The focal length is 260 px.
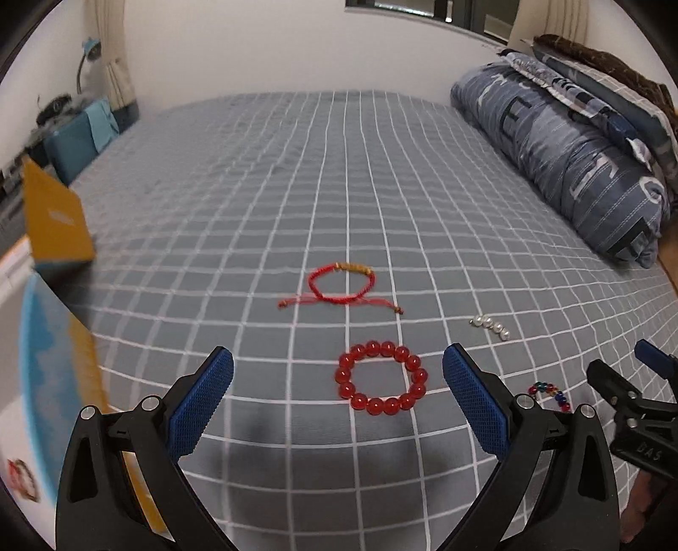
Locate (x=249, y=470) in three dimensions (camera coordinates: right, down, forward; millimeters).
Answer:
(-64, 142, 145)

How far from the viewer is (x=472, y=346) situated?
0.22m

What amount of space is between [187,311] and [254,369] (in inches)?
4.02

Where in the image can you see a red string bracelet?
(341, 285)

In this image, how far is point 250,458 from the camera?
0.499ft

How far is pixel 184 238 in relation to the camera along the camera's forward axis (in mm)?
318

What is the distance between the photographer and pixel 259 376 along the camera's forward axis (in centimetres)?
19.8

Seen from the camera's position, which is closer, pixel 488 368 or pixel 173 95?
pixel 488 368

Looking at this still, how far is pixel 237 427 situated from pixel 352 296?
16.2 centimetres

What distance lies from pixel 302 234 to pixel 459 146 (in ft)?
1.97

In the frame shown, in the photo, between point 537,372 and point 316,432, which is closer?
point 316,432

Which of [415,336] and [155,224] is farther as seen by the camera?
[155,224]

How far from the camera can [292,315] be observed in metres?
0.24

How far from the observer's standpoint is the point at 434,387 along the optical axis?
198mm

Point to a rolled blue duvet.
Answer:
(564, 157)

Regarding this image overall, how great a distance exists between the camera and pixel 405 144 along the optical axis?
23.88 inches

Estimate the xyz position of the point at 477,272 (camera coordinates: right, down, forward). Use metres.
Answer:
(0.178, -0.007, 0.296)

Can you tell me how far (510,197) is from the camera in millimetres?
471

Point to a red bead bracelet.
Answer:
(382,384)

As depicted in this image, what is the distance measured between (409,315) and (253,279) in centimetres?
16.8
